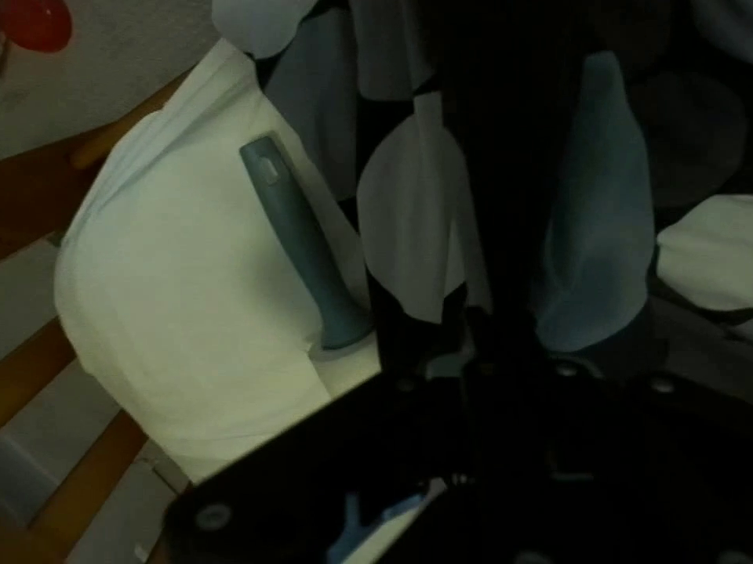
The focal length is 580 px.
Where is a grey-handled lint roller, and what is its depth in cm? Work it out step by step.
Location: (303, 238)
Edge pixels: (261, 137), (351, 345)
Size in pixels = √((351 - 261)² + (345 - 137)²) = 227 px
Physical size ≈ 13.8 cm
Distance = focal length · physical size / size in pixels = 580 · 13.8 / 227 = 35.3 cm
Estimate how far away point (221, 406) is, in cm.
44.1
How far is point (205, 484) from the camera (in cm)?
9.1
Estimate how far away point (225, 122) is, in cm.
38.9
